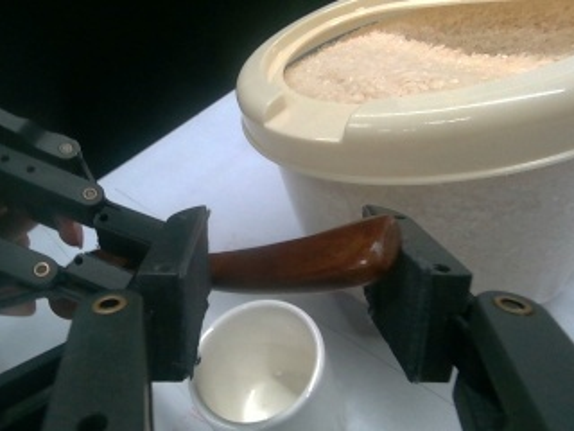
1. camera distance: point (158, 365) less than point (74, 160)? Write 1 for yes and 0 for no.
1
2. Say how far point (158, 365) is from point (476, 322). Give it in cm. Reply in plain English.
A straight line from point (158, 365) to point (476, 322) would be 5.9 centimeters long.
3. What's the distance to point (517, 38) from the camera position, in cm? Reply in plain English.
From the lens, point (517, 38) is about 21.5 centimeters away.
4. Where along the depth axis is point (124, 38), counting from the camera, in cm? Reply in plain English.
Point (124, 38) has a depth from the camera of 104.8 centimeters.
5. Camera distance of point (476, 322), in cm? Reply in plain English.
In this image, the depth of point (476, 322) is roughly 7.2 centimeters.
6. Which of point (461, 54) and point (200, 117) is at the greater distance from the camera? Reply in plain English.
In this photo, of point (461, 54) and point (200, 117), the more distant one is point (200, 117).
